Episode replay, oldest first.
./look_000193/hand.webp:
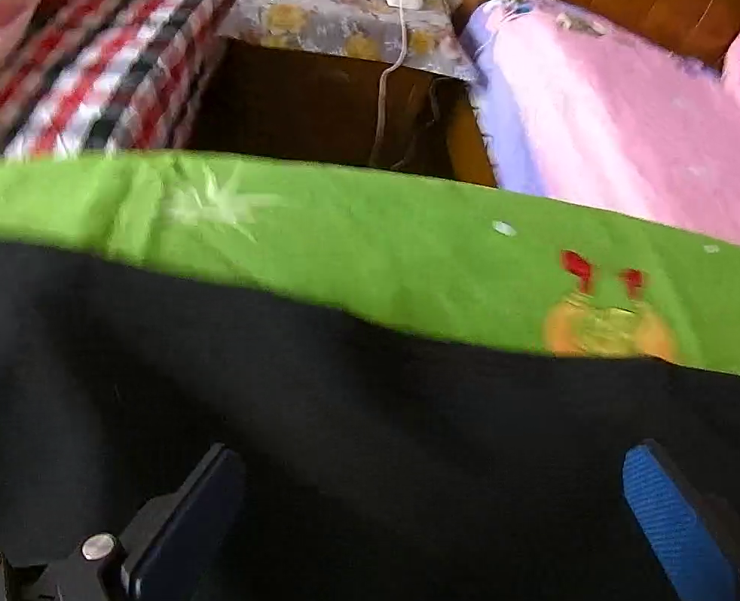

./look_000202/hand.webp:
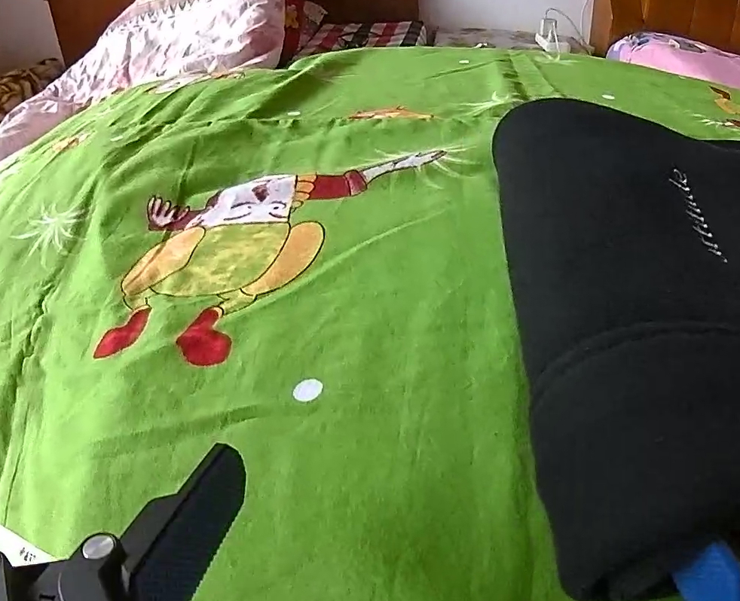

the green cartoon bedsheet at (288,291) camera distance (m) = 0.193
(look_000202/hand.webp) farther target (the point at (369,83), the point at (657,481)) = point at (369,83)
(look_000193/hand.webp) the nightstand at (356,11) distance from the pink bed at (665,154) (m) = 0.672
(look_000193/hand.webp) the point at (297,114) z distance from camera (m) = 1.040
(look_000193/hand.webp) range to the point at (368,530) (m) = 0.156
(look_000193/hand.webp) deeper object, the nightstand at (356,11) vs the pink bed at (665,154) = nightstand
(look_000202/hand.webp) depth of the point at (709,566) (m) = 0.055
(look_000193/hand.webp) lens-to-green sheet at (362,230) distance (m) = 0.246
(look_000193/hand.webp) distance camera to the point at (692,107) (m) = 0.779
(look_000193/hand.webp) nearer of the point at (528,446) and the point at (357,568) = point at (357,568)
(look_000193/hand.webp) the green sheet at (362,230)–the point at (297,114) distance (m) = 0.907
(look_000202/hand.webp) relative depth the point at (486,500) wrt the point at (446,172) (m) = -0.128
